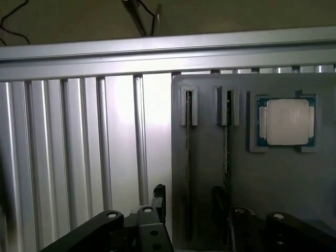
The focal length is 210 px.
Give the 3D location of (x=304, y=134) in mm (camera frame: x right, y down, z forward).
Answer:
(124, 6, 185)

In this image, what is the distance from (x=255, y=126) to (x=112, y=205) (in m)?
0.17

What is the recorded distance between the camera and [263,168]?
0.20 meters

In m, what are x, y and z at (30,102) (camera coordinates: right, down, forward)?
(-0.149, -0.028, 0.222)

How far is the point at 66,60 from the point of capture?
0.22 meters

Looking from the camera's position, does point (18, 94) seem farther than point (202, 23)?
No

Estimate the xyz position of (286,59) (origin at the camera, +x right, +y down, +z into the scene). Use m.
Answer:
(0.118, -0.068, 0.203)

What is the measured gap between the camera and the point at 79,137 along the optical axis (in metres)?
0.22

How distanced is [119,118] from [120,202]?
0.290ft

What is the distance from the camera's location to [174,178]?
0.21 metres

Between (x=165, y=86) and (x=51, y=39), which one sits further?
(x=51, y=39)

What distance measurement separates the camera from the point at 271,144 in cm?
18.7

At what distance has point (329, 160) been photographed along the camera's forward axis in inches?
7.77

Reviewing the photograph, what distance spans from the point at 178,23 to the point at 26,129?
1.00 meters

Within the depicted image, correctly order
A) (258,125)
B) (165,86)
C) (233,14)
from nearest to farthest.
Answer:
(258,125), (165,86), (233,14)

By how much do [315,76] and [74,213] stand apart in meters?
0.28

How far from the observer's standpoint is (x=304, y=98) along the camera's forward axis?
0.18m

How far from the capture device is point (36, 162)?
0.727 ft

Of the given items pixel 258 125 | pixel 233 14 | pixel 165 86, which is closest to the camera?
pixel 258 125

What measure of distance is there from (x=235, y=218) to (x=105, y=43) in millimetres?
197

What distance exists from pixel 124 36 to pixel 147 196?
3.414 feet

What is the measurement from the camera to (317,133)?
7.36 inches

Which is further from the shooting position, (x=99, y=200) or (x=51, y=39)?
(x=51, y=39)
